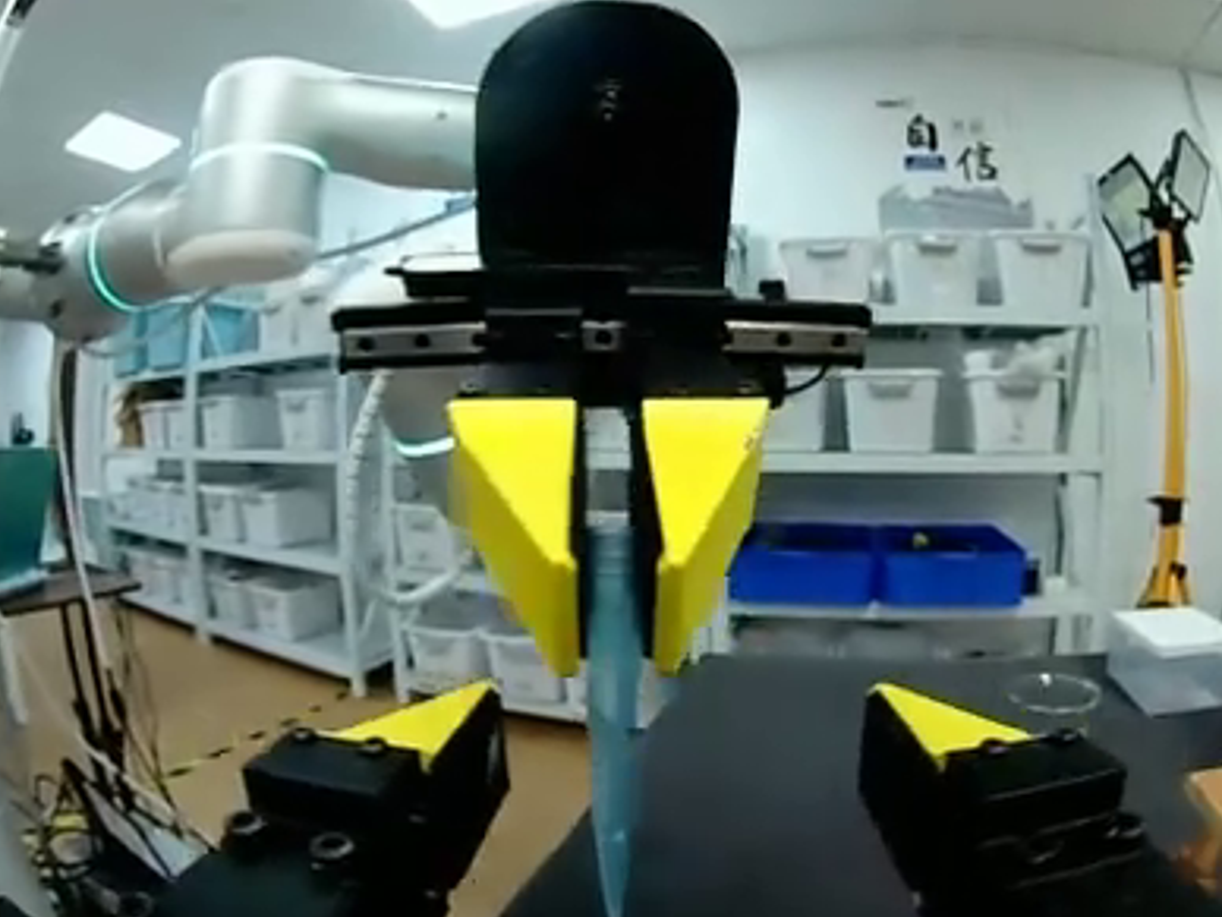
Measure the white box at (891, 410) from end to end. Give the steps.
Physical span ≈ 22.9 cm
Opposite edges: (891, 370), (891, 452)
Span in pixels = 452 - 370 = 82 px
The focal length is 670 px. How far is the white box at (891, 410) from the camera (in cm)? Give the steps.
Depth = focal length · physical span / span in pixels = 670 · 22.9 / 82 = 187.1 cm
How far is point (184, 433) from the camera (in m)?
2.684
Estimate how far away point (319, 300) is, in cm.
230.6
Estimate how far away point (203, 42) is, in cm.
183.2
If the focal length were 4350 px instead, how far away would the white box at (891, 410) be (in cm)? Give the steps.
Depth = focal length · physical span / span in pixels = 4350 · 22.9 / 82 = 1214.8 cm
